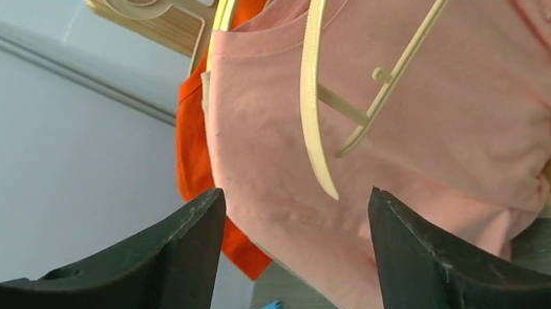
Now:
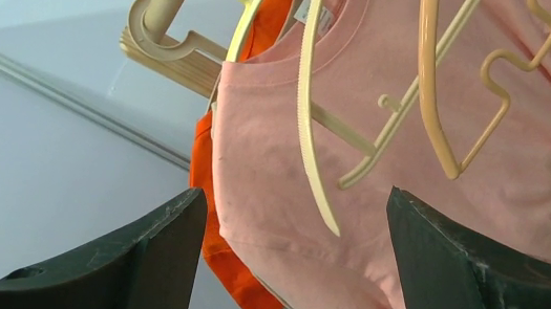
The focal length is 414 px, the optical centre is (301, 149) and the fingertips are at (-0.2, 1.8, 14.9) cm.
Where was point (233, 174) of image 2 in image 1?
[231, 149]
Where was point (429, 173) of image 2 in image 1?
[421, 135]
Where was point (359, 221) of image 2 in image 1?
[353, 185]
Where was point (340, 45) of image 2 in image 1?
[336, 8]
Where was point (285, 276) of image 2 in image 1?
[287, 243]
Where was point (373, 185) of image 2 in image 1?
[366, 151]
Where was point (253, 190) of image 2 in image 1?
[252, 163]
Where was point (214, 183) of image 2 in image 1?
[212, 158]
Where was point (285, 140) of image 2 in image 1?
[283, 112]
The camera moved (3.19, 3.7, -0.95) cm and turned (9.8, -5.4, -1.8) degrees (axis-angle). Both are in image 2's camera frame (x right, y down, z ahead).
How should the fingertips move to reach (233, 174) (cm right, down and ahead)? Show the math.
Same point in image 1: (231, 149)
Lens distortion: small
Without the rotation = (231, 149) rotated by (-9.8, 5.4, 1.8) degrees = (269, 219)
Disparity in y = 219 − 174 = 45 px
Pixels from centre = 219 − 149 = 70 px
Depth = (focal length × move down − pixels from centre × move ahead) ÷ disparity = (414 × 3.7 − 70 × (-0.95)) ÷ 45 = (1531.8 − (-66.5)) ÷ 45 = 1598.3 ÷ 45 = 35.5 cm
Right of the camera = (x − centre x) × depth ÷ focal length = (233 − 301) × 35.5 ÷ 414 = -5.8 cm
Down from the camera = (y − centre y) × depth ÷ focal length = (174 − 149) × 35.5 ÷ 414 = 2.1 cm
From the fingertips = (right, down, depth) − fingertips = (-5.8, 2.1, 35.5) − (-0.2, 1.8, 14.9) = (-5.6, 0.3, 20.6) cm
Is that point where the fingertips would close? no
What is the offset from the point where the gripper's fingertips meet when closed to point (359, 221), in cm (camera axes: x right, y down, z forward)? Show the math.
Same point in image 1: (353, 185)
Lens distortion: small
Without the rotation = (353, 185) rotated by (-9.8, 5.4, 1.8) degrees = (393, 262)
Disparity in y = 262 − 221 = 41 px
Pixels from centre = 262 − 149 = 113 px
Depth = (focal length × move down − pixels from centre × move ahead) ÷ disparity = (414 × 3.7 − 113 × (-0.95)) ÷ 41 = (1531.8 − (-107.35)) ÷ 41 = 1639.15 ÷ 41 = 40.0 cm
Right of the camera = (x − centre x) × depth ÷ focal length = (359 − 301) × 40.0 ÷ 414 = 5.6 cm
Down from the camera = (y − centre y) × depth ÷ focal length = (221 − 149) × 40.0 ÷ 414 = 7.0 cm
From the fingertips = (right, down, depth) − fingertips = (5.6, 7.0, 40.0) − (-0.2, 1.8, 14.9) = (5.8, 5.2, 25.1) cm
Is that point where the fingertips would close? no
